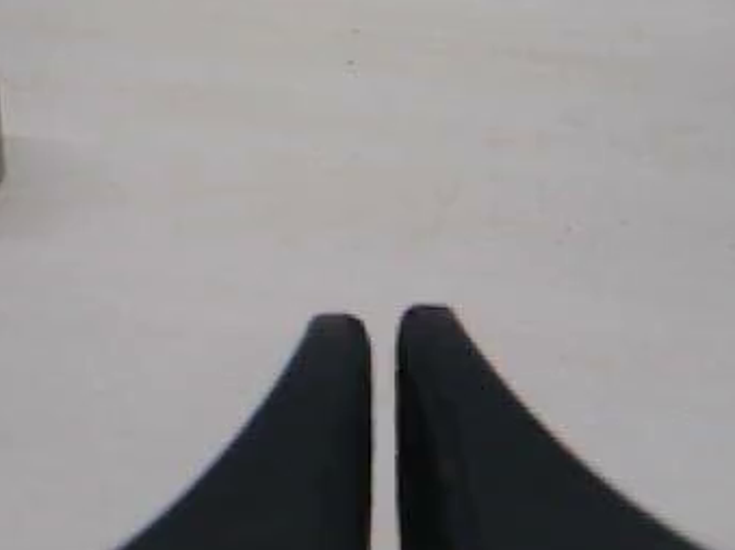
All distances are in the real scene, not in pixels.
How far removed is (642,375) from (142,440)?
173 mm

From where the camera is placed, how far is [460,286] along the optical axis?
0.406m

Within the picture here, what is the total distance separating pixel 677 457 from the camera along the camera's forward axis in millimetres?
359

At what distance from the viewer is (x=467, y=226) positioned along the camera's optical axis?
0.434 meters

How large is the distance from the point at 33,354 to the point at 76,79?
172mm

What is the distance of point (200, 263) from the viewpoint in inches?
15.76

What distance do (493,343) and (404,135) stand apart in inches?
5.08

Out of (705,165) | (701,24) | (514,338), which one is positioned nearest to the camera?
(514,338)

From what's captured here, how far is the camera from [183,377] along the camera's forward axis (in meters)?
0.359

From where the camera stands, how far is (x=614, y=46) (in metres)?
0.562

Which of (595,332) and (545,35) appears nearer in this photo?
(595,332)

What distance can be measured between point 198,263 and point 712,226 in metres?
0.215

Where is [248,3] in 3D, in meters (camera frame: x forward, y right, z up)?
(0.555, -0.063, 0.144)

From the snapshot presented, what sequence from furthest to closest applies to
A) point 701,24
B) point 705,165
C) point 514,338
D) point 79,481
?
point 701,24
point 705,165
point 514,338
point 79,481

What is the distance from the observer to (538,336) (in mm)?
392

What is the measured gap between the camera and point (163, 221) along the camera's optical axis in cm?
41.5

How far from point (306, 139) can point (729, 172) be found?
19.1cm

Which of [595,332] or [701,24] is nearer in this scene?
[595,332]

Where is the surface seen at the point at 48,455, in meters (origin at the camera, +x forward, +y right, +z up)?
(0.331, -0.096, -0.054)

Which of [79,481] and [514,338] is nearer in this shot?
[79,481]

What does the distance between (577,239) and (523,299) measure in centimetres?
4.7

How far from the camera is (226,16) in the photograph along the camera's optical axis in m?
0.542

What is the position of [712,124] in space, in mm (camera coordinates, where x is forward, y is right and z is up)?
(515, 166, 73)
